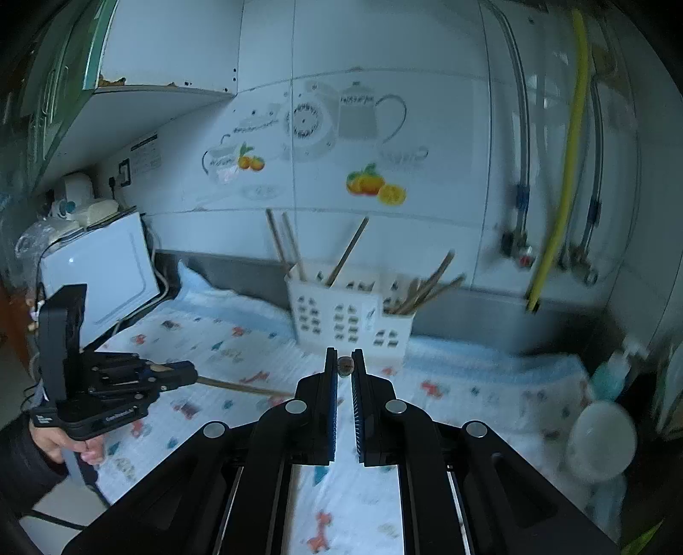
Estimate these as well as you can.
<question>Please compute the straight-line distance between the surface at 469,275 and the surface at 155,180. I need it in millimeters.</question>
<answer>783 millimeters</answer>
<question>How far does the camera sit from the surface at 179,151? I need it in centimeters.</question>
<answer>48 centimeters</answer>
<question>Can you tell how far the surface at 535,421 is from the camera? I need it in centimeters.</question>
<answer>28 centimeters</answer>
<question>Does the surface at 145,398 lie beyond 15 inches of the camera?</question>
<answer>no</answer>
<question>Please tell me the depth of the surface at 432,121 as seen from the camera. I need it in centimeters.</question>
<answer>32 centimeters</answer>
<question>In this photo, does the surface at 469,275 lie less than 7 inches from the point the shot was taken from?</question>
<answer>no</answer>
